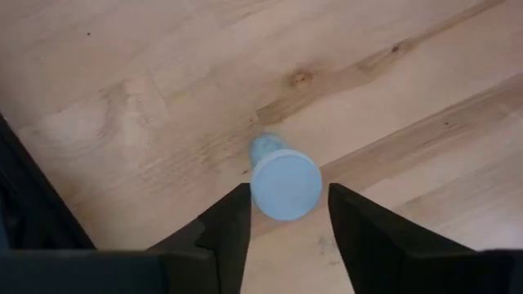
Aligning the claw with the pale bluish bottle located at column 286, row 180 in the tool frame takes 0.3 centimeters to the left and 1.9 centimeters up.
